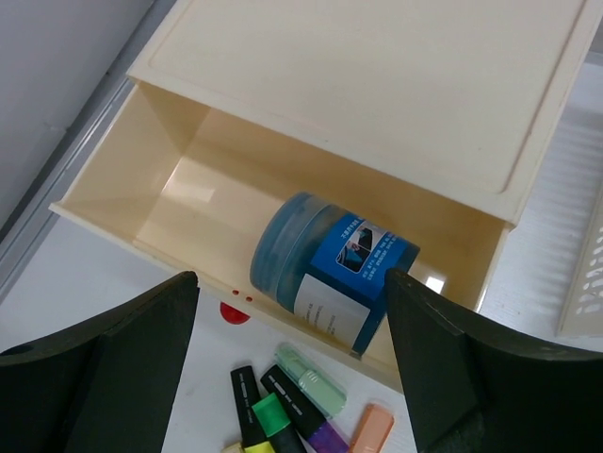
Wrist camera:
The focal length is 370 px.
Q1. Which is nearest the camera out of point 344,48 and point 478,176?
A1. Point 478,176

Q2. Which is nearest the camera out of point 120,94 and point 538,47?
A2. Point 538,47

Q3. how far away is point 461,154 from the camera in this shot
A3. Around 17.1 cm

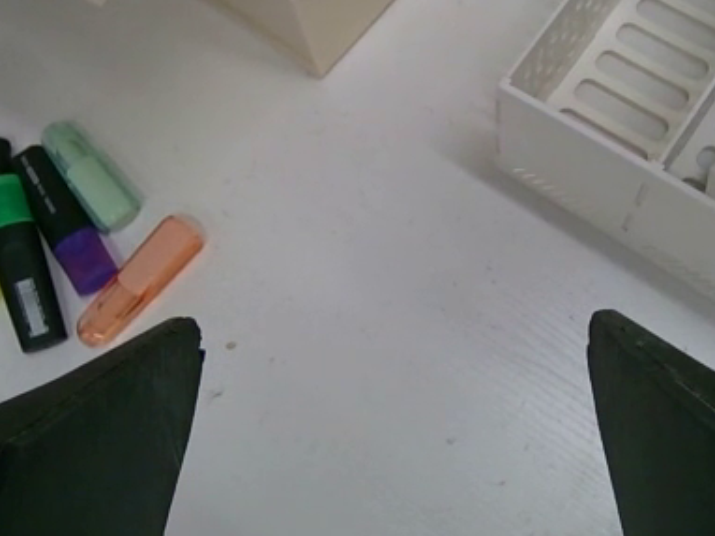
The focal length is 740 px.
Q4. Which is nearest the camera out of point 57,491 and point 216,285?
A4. Point 57,491

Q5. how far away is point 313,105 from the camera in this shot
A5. Around 45.0 cm

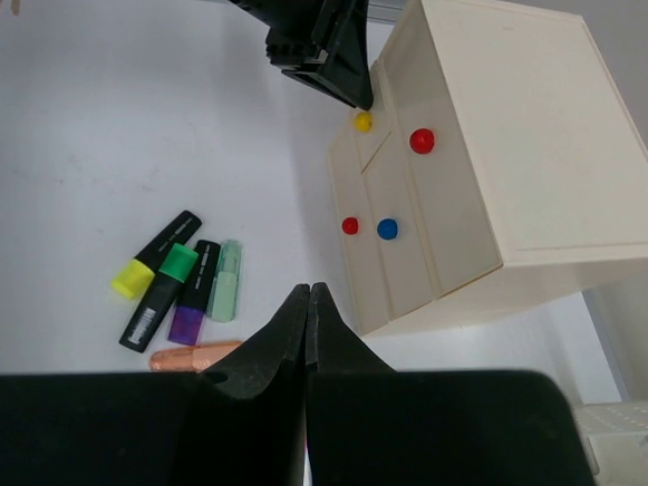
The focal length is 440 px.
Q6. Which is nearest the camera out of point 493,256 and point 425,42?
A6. Point 493,256

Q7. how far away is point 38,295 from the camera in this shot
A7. Around 39.4 cm

